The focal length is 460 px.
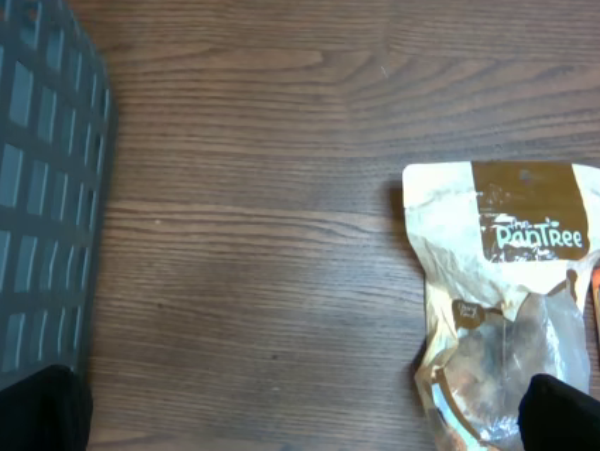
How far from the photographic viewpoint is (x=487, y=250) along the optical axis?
271 millimetres

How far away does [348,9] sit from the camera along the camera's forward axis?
0.35m

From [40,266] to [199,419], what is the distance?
154 mm

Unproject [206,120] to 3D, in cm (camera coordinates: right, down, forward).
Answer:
(-6.9, -7.8, 34.3)

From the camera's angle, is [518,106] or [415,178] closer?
[415,178]

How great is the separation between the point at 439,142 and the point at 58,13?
252 millimetres

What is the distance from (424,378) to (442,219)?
0.332ft

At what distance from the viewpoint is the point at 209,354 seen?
321 millimetres

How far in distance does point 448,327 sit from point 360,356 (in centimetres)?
6.3

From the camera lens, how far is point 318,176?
0.34 m

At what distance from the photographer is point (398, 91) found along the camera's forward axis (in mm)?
343

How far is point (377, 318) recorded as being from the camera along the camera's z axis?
12.60 inches

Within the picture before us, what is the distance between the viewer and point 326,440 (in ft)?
1.02

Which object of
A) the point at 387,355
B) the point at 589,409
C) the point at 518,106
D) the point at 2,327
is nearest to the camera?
the point at 589,409

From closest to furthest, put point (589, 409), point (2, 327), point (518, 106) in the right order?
1. point (589, 409)
2. point (2, 327)
3. point (518, 106)

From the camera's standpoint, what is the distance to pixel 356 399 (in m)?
0.31

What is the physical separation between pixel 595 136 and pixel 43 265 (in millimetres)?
372

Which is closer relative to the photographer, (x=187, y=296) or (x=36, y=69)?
(x=36, y=69)

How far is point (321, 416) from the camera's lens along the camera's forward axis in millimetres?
313

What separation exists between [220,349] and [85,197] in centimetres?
13.6

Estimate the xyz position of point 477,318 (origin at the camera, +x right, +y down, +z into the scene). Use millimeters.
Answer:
(117, 61, 299)

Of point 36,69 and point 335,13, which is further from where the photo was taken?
point 335,13

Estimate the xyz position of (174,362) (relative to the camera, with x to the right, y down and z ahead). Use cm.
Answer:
(-8.8, 9.6, 32.1)
